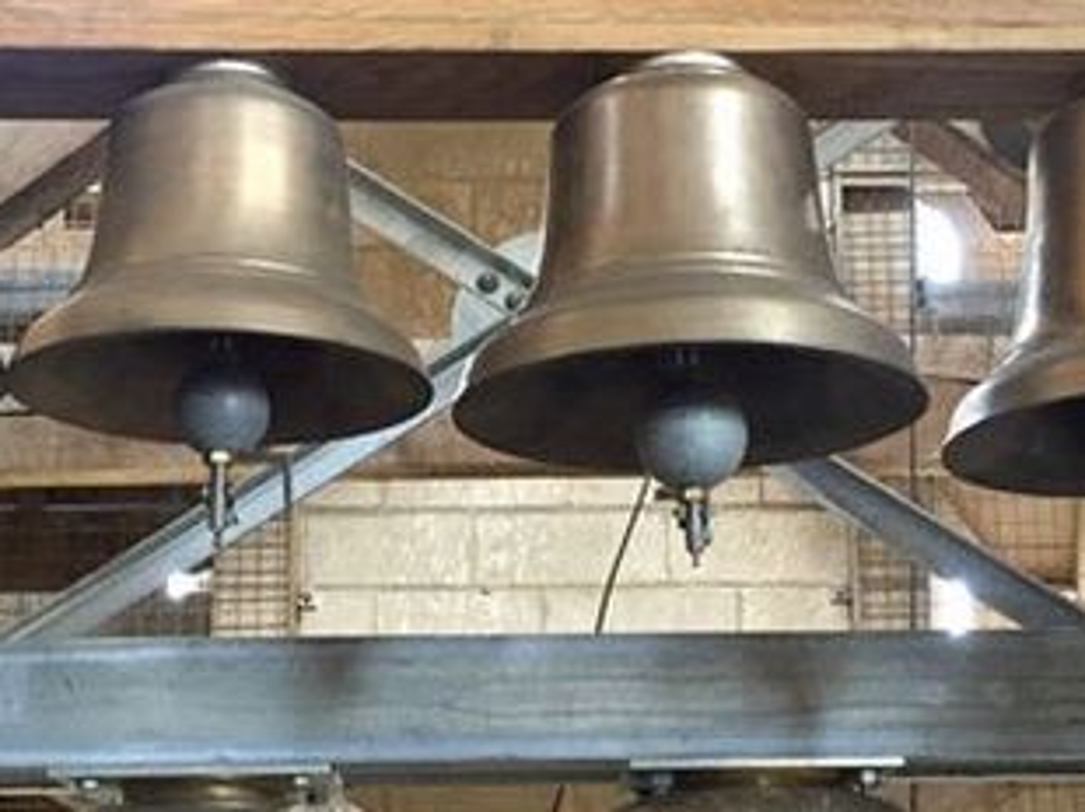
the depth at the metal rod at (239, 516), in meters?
3.20 m.
